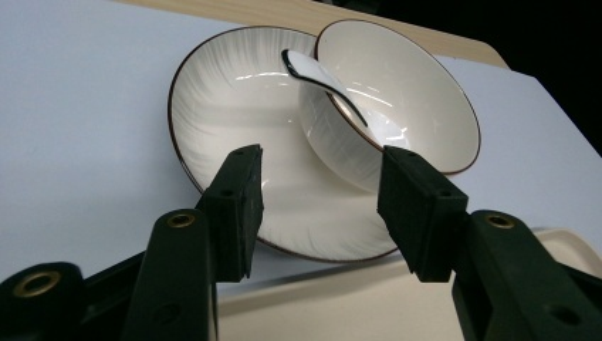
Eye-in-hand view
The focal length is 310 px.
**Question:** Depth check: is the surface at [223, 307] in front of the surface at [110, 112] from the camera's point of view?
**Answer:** yes

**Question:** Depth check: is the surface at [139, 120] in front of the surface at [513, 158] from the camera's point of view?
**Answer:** yes

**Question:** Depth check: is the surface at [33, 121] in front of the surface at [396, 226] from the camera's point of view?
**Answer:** no

